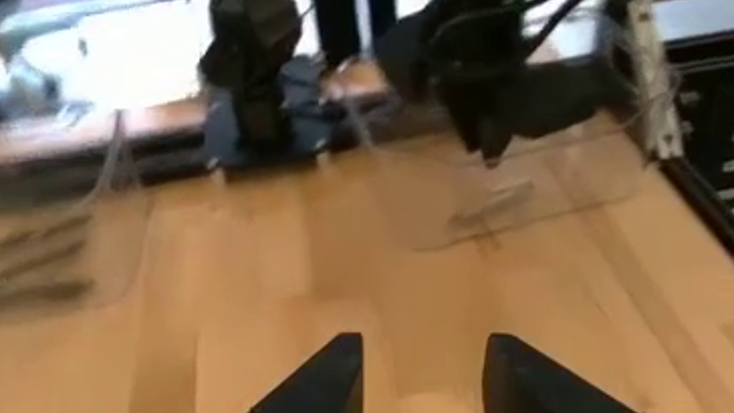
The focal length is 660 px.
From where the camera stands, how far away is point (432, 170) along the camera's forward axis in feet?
2.085

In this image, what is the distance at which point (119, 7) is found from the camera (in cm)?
329.6

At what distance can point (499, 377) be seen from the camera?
3.62 inches

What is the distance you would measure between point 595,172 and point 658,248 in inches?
4.20

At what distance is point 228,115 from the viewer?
719mm

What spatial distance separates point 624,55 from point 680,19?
7.100 feet

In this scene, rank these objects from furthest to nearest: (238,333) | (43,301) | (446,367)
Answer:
(43,301) → (238,333) → (446,367)

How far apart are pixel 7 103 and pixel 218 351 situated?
236.9 centimetres

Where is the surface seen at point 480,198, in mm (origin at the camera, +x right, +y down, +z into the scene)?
(103, -6, 594)

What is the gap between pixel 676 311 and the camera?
47.5cm

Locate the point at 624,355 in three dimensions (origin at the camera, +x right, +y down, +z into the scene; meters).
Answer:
(0.180, 0.105, 0.449)

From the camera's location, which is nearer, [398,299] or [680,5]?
[398,299]

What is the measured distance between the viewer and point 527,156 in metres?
0.637

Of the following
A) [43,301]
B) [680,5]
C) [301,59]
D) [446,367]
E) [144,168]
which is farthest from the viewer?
[680,5]

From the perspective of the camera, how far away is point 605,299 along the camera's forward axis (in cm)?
49.0

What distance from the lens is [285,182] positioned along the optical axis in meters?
0.650

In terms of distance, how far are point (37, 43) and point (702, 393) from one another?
331.7 cm

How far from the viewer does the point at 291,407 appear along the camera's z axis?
0.246ft

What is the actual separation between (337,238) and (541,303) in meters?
0.184

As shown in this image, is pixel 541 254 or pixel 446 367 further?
pixel 541 254

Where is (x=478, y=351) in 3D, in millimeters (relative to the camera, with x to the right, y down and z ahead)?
(81, 105, 466)

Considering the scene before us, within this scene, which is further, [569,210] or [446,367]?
[569,210]

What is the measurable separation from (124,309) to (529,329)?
1.073 ft
